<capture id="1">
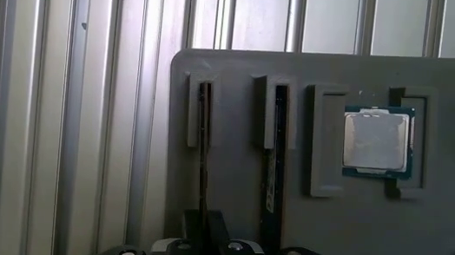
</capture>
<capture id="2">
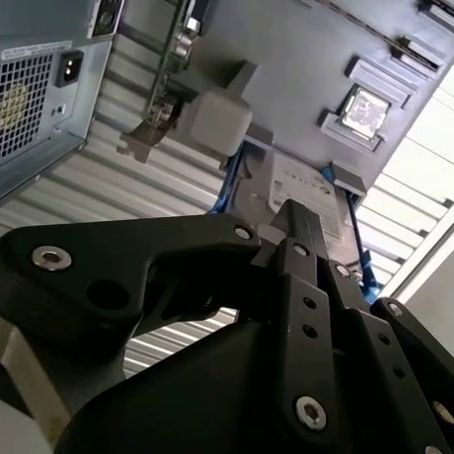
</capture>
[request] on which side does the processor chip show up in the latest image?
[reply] right
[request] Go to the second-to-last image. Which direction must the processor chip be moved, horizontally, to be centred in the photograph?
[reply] left
